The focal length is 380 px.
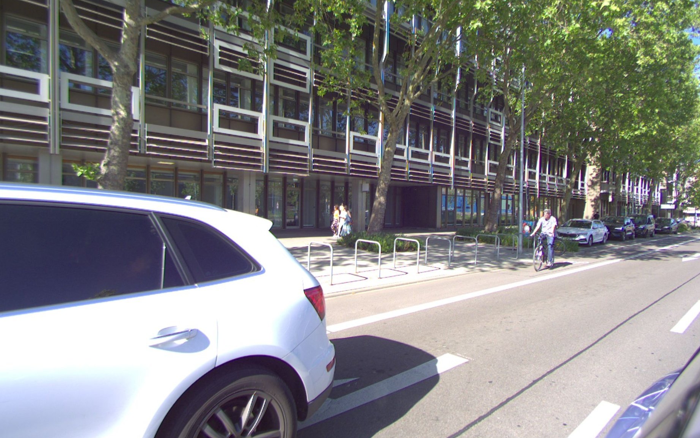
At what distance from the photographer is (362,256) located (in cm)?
1246

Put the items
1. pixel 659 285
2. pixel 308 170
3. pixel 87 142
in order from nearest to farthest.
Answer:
1. pixel 659 285
2. pixel 87 142
3. pixel 308 170

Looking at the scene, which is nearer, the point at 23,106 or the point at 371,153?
the point at 23,106

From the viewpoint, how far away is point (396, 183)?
93.8ft

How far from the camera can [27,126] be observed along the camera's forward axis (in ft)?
36.9

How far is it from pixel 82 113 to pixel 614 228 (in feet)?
97.3

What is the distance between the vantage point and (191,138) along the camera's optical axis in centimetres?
1552

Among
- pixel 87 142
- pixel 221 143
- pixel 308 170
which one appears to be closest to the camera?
pixel 87 142

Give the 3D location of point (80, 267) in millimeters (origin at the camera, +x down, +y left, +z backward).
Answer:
(344, 1980, -2721)

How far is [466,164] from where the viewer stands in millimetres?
27800

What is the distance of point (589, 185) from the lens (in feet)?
153

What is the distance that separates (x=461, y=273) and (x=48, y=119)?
546 inches

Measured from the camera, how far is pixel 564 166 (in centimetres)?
4426

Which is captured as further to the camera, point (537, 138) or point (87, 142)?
point (537, 138)

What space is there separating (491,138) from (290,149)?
19.1 metres

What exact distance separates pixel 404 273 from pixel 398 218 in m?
20.3

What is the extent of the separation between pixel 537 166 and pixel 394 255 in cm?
3243

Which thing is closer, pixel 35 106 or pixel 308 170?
pixel 35 106

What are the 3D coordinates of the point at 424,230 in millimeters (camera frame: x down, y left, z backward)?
(734, -5190, -26244)

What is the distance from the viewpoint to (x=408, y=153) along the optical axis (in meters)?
23.4

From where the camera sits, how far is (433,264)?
37.8 ft

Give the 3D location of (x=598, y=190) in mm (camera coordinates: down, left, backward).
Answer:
(-3311, -29950, -46094)

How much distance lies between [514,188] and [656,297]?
1085 inches
